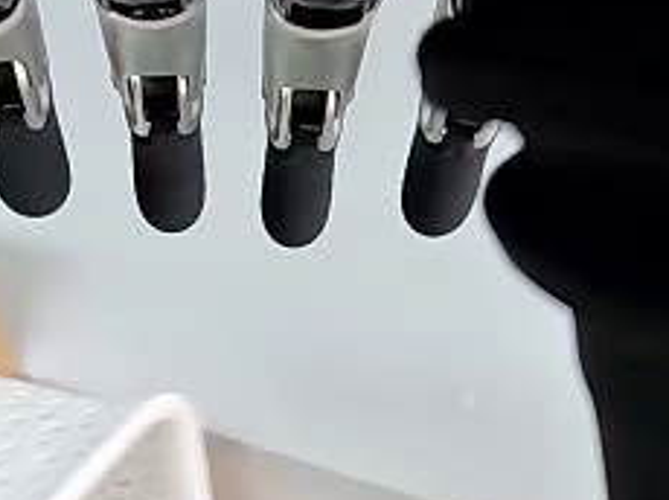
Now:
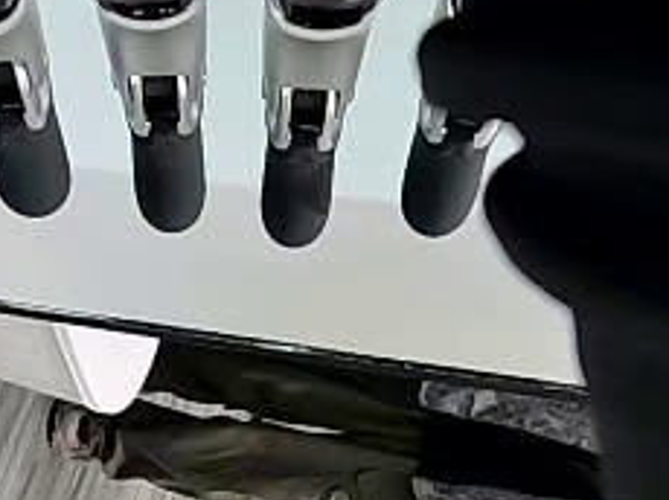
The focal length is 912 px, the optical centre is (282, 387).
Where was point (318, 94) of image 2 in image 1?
on the gripper
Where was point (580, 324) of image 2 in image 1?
on the gripper
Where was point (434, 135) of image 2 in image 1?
on the gripper
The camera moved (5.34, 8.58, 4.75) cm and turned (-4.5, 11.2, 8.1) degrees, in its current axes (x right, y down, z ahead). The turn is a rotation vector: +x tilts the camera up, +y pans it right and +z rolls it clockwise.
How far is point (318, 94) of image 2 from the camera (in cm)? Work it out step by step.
In image 1: it moves with the camera, so can't triangulate
Depth by eye ≈ 14.2 cm
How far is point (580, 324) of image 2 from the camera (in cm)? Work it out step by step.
In image 1: it moves with the camera, so can't triangulate
Depth by eye ≈ 6.5 cm
